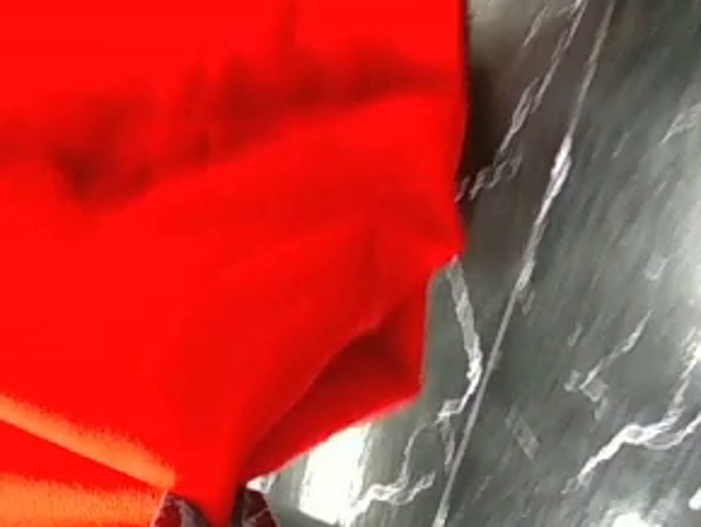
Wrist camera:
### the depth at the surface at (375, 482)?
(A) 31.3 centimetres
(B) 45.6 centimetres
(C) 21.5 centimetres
A

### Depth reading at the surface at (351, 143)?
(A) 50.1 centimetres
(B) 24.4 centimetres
B

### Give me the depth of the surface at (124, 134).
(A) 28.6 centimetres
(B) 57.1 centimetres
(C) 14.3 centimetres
A

